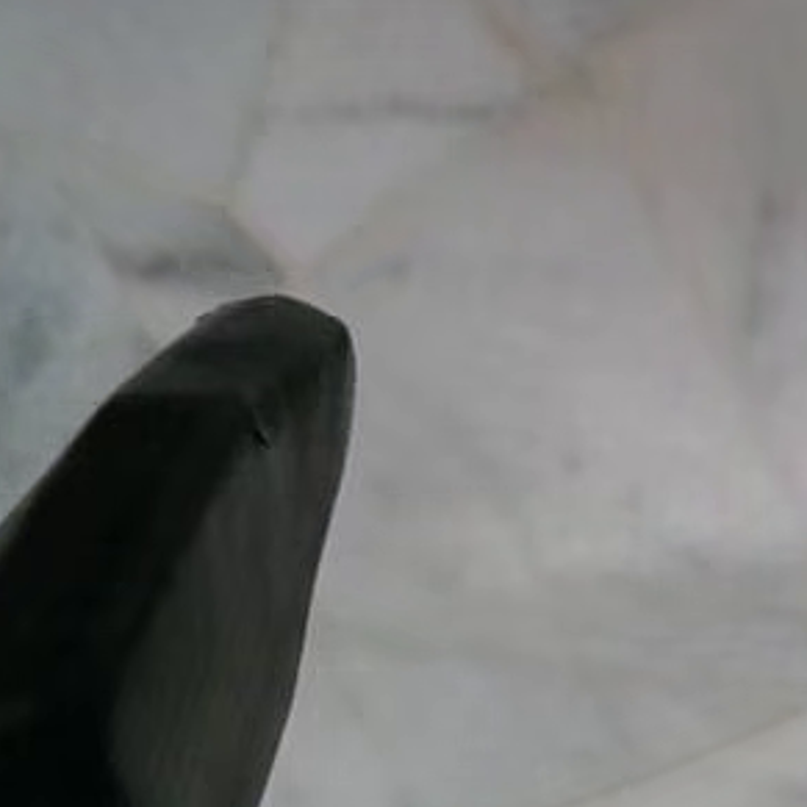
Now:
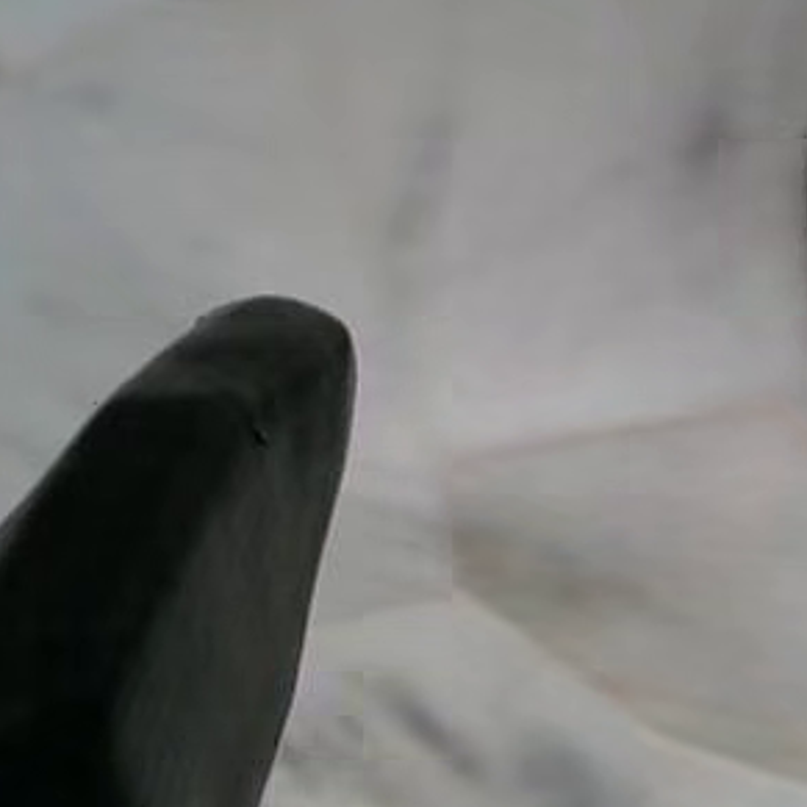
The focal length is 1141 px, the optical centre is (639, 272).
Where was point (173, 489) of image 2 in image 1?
on the gripper
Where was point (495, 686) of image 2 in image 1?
out of view
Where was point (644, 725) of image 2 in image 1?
out of view
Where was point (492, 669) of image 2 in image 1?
out of view
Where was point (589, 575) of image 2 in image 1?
out of view
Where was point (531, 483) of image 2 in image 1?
out of view
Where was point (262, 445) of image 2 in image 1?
on the gripper
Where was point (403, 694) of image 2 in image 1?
out of view
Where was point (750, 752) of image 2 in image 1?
out of view
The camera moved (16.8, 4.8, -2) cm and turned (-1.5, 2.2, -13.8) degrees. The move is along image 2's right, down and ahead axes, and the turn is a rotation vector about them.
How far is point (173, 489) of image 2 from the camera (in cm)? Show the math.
Match in image 1: it moves with the camera, so can't triangulate
Estimated depth ≈ 6.7 cm
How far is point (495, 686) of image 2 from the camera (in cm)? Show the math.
Match in image 1: out of view, so can't triangulate
Estimated depth ≈ 69.0 cm
